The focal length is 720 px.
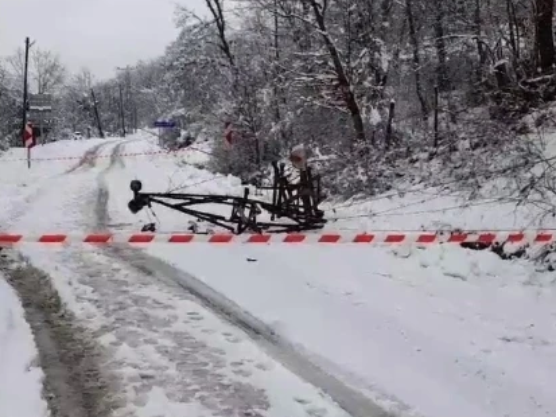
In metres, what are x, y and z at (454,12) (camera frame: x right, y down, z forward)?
(4.63, -5.14, 18.56)

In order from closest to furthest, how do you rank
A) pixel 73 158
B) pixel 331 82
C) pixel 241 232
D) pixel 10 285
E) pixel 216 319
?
pixel 216 319, pixel 10 285, pixel 241 232, pixel 331 82, pixel 73 158

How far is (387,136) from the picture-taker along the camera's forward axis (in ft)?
57.3

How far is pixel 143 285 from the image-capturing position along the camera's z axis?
8152mm

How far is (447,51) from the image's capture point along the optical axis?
59.1ft

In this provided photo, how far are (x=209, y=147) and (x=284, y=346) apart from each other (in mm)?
30251

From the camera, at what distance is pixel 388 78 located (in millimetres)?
19311

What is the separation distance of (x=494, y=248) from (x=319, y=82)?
11074mm

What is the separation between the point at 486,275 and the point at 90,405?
503cm

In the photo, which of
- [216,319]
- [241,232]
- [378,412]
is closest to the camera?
[378,412]

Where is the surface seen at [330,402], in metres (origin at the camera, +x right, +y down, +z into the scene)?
(0.36, 1.34, 4.93)

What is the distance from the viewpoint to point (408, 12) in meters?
18.7

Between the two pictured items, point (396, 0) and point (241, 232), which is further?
point (396, 0)

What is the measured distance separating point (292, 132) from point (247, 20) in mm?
6999

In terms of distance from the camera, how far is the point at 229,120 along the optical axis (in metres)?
26.6

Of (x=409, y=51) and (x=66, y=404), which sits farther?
(x=409, y=51)

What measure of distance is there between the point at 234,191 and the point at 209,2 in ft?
38.3

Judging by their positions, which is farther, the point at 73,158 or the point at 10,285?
the point at 73,158

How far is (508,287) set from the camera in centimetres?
785

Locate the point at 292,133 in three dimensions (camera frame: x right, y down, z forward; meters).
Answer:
(0.48, -2.37, 22.79)

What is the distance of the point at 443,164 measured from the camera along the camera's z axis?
14.0 meters

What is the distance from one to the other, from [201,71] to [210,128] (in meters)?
2.84

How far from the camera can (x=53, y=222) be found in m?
13.5
